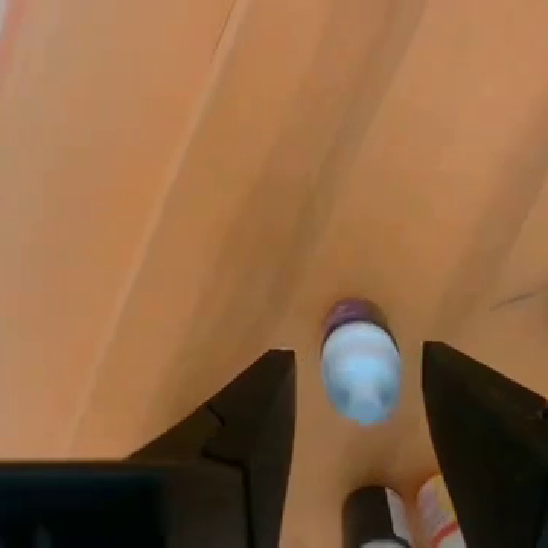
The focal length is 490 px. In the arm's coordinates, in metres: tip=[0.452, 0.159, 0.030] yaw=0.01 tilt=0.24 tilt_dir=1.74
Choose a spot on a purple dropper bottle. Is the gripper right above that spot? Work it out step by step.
Purple dropper bottle: pixel (358, 355)
Going straight down, the gripper lands at: (361, 360)
Error right in the picture: about -0.002 m
Error up in the picture: about 0.006 m
Picture right, in the arm's axes = (cos(yaw), sin(yaw)) = (cos(0.01), sin(0.01)) = (1.000, 0.010)
Picture up, in the arm's axes = (-sin(yaw), cos(yaw)) = (-0.010, 1.000)
Move = error right * picture right + error up * picture up = -0.002 * (1.000, 0.010) + 0.006 * (-0.010, 1.000) = (-0.002, 0.006) m
New position = tip + move = (0.452, 0.159) + (-0.002, 0.006) = (0.450, 0.165) m
Distance to move = sqrt((-0.002)^2 + 0.006^2) = 0.006 m
Lined up (within 0.02 m)? 0.006 < 0.02, so yes
